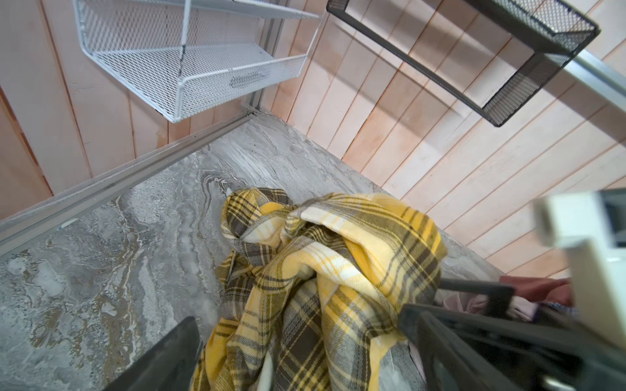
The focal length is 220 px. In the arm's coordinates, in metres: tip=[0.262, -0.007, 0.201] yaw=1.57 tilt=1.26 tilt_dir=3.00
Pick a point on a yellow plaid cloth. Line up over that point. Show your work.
Yellow plaid cloth: at (322, 270)
Going straight down, the gripper lands at: (239, 378)
Error right in the picture ≈ 0.037 m
Error up in the picture ≈ 0.056 m
Picture right, in the arm's axes = (cos(yaw), sin(yaw)) = (cos(1.57), sin(1.57)) = (0.001, 1.000)
Picture up, in the arm's axes = (-sin(yaw), cos(yaw)) = (-1.000, 0.001)
Move = error right · picture right + error up · picture up = 0.037 · (0.001, 1.000) + 0.056 · (-1.000, 0.001) = (-0.056, 0.037) m
Goal = tip + move = (0.262, -0.007) + (-0.056, 0.037) = (0.206, 0.030) m
Length of the move = √((-0.056)² + 0.037²) = 0.067 m
Lined up before the move (within 0.02 m)? 0.067 ≥ 0.02, so no
